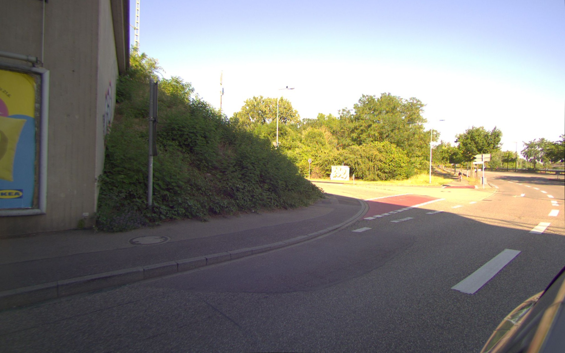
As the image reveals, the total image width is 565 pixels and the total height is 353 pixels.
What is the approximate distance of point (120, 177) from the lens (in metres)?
7.26

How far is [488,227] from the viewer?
8256 mm

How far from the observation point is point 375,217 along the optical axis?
993 cm

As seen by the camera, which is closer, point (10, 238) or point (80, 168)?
point (10, 238)

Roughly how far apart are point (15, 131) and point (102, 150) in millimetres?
2121

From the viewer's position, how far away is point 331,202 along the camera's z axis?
13.4 meters

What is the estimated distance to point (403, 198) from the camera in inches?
640

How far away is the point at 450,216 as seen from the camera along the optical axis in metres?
10.4

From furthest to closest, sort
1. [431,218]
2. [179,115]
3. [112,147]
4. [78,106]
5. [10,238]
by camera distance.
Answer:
[179,115]
[431,218]
[112,147]
[78,106]
[10,238]

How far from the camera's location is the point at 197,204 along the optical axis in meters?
7.69

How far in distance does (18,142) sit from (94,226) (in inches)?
80.4

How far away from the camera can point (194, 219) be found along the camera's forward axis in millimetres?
7521

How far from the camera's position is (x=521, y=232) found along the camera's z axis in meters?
7.71

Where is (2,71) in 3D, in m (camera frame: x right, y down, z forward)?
(-5.08, -1.79, 5.37)

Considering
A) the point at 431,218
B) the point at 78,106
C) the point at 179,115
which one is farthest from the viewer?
the point at 179,115

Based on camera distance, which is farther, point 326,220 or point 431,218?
point 431,218

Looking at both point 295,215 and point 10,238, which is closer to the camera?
point 10,238

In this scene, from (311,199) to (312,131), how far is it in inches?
1529

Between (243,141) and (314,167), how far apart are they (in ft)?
115

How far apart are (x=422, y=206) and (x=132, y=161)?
11.6 metres

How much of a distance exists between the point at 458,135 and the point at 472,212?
49947 mm

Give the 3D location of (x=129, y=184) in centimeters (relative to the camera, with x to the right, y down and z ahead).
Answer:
(-387, 30, 760)

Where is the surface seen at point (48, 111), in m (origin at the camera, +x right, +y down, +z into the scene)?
(-4.53, -1.16, 5.75)
